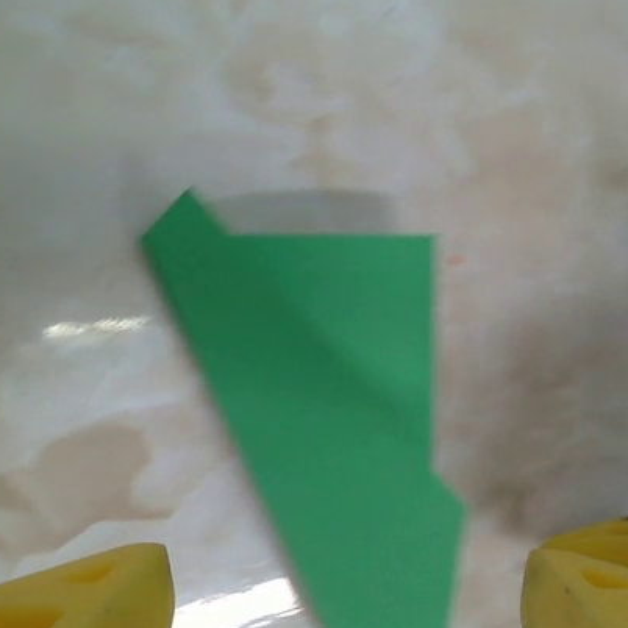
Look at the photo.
Query: Find: distance between gripper tips and the plane at [325, 425].
Result: 8.3 cm
